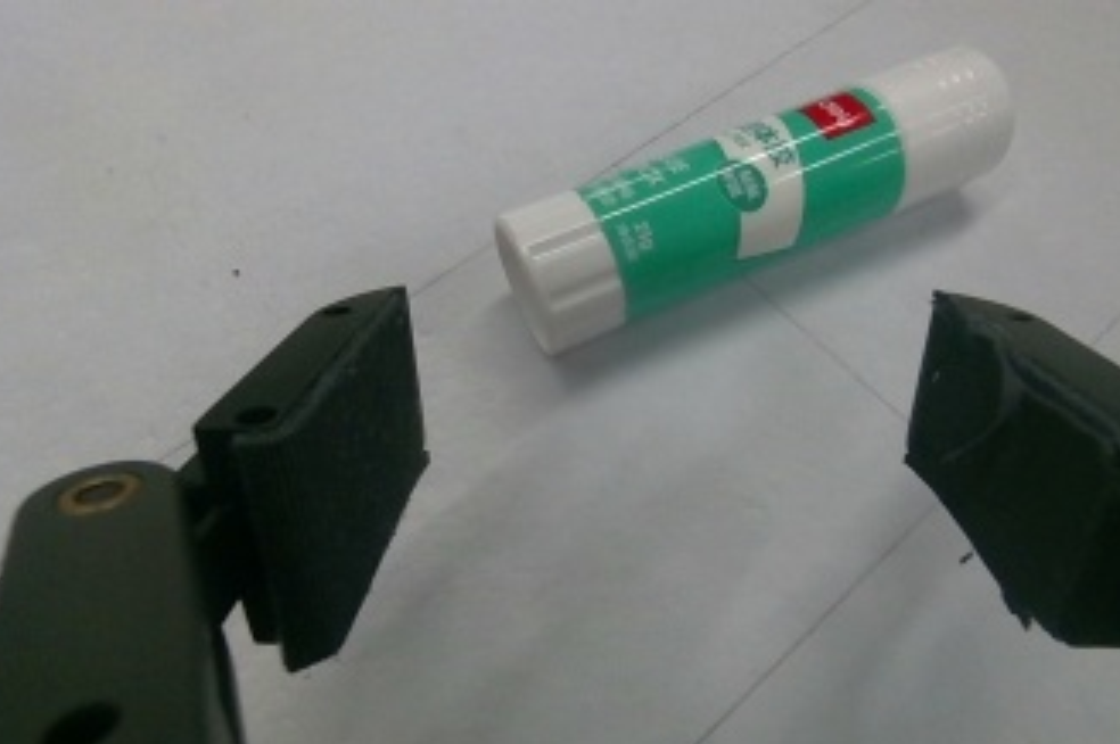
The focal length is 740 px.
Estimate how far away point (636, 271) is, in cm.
12.3
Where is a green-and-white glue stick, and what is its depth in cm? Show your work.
Pixel: (626, 244)
Endpoints: (738, 130), (783, 251)
Apparent size = sqrt((783 - 738)^2 + (251 - 130)^2) = 129 px
Physical size: about 2.3 cm
Distance = focal length * physical size / apparent size = 740 * 2.3 / 129 = 13.2 cm
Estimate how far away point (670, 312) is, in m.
0.142
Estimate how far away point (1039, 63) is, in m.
0.170
